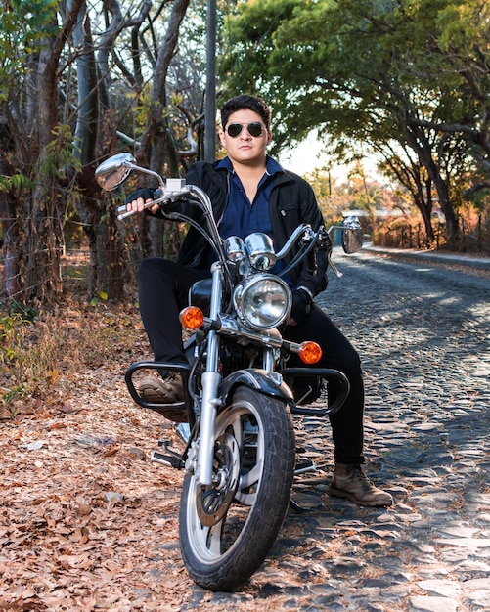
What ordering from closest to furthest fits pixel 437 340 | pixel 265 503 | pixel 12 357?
pixel 265 503
pixel 12 357
pixel 437 340

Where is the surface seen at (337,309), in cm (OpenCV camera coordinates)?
(142, 5, 1346)

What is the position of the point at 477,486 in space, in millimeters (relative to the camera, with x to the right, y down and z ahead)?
(1159, 898, 4387)

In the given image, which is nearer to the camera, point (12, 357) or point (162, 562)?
point (162, 562)

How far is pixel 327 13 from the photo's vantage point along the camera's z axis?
23.2 m

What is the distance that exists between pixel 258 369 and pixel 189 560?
74cm

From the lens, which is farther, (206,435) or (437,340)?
(437,340)

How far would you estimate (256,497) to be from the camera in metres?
2.91

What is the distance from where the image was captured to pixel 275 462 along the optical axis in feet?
9.55

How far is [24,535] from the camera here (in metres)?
3.65

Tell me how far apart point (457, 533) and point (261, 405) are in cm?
125

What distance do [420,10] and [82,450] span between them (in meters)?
16.9

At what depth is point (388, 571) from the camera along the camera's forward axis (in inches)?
130

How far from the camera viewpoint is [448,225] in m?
34.6

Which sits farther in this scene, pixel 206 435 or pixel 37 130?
pixel 37 130

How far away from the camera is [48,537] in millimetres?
3682

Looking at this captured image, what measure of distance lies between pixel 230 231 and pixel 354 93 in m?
30.7

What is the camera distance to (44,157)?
396 inches

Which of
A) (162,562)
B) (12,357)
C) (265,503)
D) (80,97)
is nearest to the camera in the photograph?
(265,503)

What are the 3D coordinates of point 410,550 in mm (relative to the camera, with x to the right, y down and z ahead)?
(659, 976, 3512)

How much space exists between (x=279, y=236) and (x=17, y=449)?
7.31ft

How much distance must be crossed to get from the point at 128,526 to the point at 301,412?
3.24ft

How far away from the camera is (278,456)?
292cm
